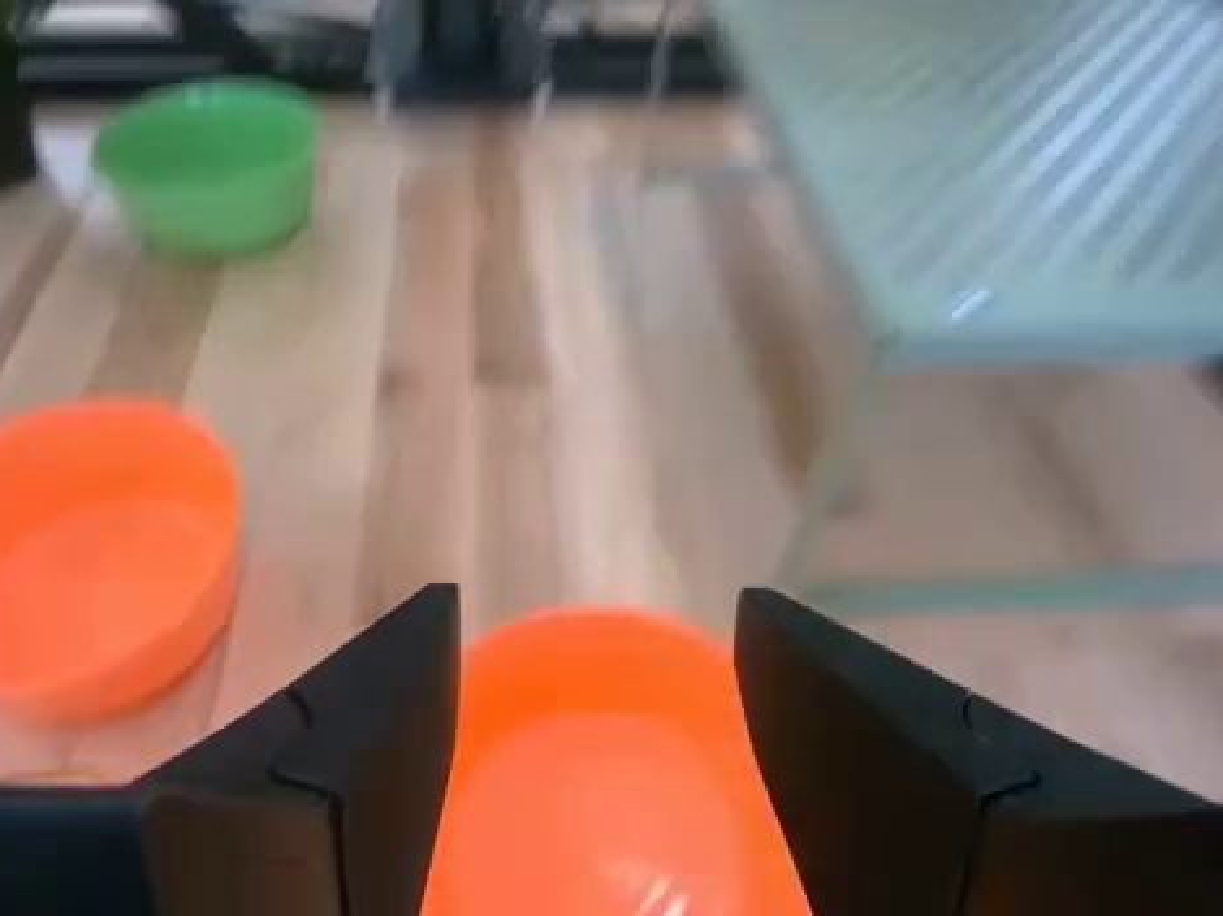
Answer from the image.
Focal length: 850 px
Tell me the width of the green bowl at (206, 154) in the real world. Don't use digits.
twelve centimetres
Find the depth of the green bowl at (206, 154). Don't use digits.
fifty centimetres
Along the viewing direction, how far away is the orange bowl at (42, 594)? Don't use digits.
thirty-one centimetres
